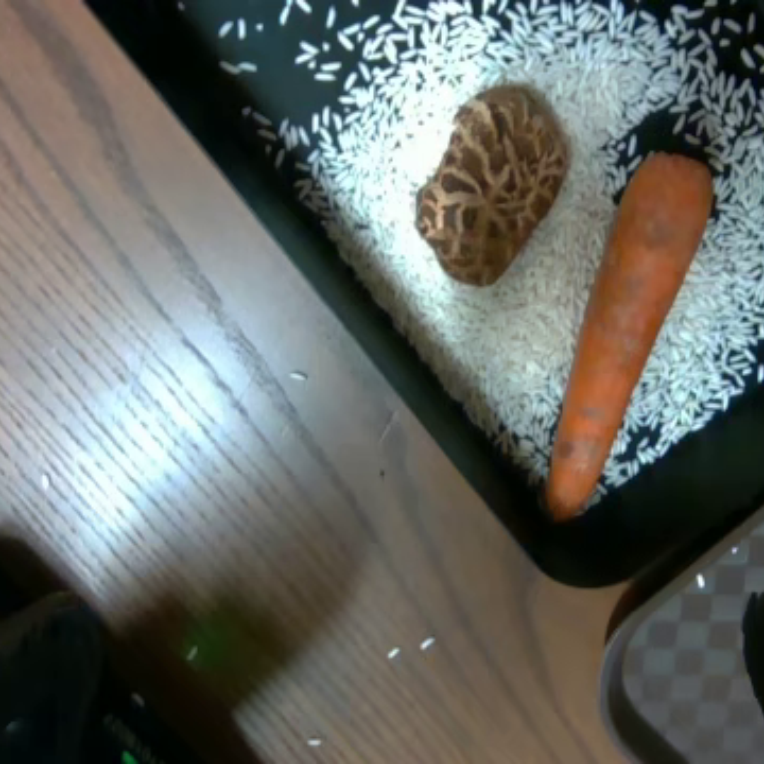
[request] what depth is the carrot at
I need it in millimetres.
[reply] 221 mm.
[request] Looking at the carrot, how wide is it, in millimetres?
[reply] 24 mm
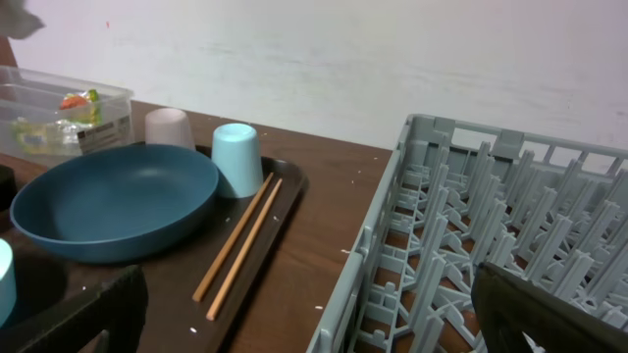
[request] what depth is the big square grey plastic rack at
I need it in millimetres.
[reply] 402 mm.
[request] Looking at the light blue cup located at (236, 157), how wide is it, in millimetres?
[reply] 60 mm
